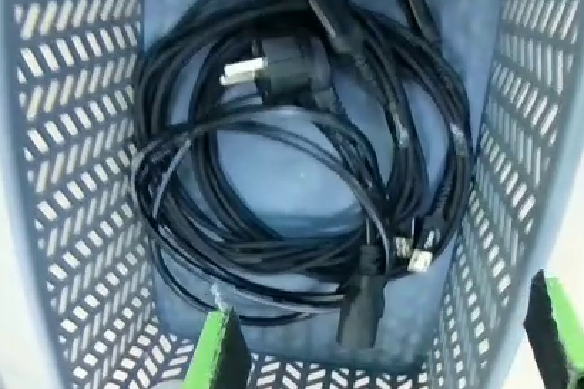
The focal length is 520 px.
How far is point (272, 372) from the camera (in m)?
0.353
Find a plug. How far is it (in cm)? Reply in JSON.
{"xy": [362, 302], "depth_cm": 27.6}
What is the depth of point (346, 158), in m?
0.274
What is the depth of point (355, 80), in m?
0.274
